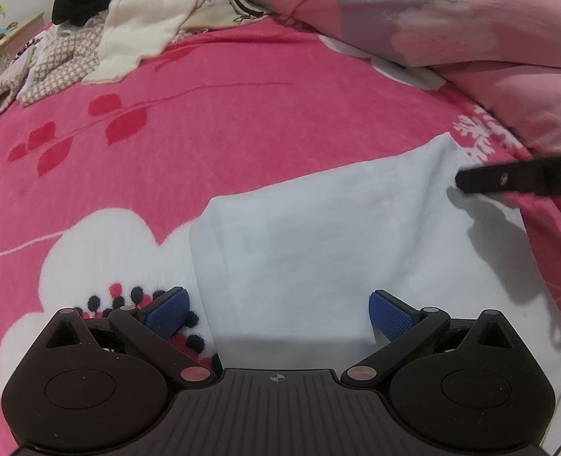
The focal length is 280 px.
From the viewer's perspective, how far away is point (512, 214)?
0.491ft

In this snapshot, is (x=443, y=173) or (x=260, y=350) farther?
(x=443, y=173)

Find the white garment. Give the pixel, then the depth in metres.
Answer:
(316, 243), 0.138 metres

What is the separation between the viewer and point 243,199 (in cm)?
14.4

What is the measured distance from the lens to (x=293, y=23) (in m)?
0.342

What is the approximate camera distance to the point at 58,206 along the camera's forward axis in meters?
0.180

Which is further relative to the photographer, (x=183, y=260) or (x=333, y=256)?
(x=183, y=260)

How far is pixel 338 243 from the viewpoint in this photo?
5.47 inches

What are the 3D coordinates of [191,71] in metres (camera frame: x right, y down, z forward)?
(-0.101, -0.176, 0.272)

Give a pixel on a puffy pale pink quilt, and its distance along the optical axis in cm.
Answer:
(485, 36), 16.8 cm

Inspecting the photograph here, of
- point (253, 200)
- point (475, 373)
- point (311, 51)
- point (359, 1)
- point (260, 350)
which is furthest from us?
point (311, 51)

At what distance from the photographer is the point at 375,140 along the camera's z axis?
0.709 ft

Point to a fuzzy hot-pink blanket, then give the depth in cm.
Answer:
(240, 111), 23.1 cm

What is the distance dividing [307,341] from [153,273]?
0.327 feet

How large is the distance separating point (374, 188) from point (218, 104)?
0.165 meters

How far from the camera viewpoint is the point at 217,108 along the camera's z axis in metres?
0.233

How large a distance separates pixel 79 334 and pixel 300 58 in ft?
1.090

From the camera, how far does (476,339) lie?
6.3 centimetres

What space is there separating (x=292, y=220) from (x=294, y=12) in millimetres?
354

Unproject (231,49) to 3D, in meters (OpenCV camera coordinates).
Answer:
(-0.062, -0.224, 0.298)
